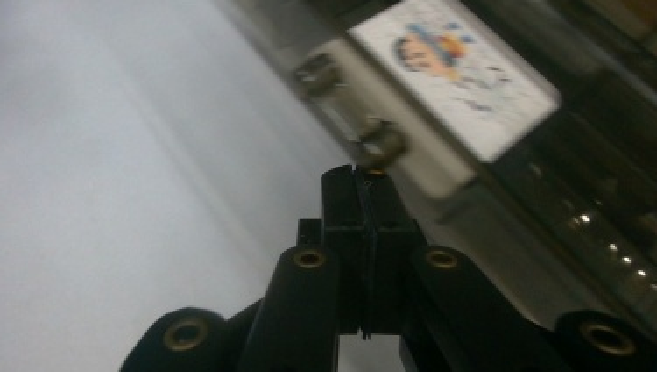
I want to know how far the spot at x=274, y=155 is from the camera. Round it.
The depth is 18 cm.
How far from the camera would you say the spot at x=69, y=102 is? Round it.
I'd say 18 cm.
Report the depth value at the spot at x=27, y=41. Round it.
Around 19 cm.
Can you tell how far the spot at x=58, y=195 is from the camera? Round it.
That's 16 cm.
